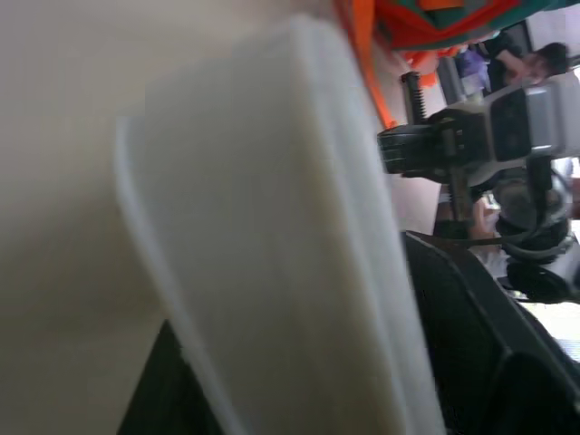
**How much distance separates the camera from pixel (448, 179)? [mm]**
Around 258 mm

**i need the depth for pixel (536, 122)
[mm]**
Around 218 mm

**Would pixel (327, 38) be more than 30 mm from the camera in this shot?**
Yes

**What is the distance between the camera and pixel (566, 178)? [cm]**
Around 27.5 cm

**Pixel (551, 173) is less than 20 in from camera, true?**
Yes

